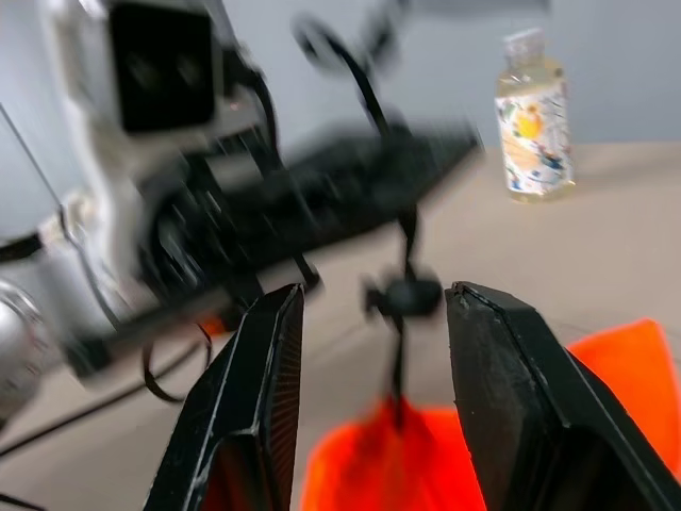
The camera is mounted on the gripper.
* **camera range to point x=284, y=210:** 12 cm
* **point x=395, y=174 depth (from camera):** 10 cm
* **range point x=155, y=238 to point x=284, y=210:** 5 cm
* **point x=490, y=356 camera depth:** 7 cm
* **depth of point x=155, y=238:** 14 cm
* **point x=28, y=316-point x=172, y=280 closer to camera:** point x=172, y=280
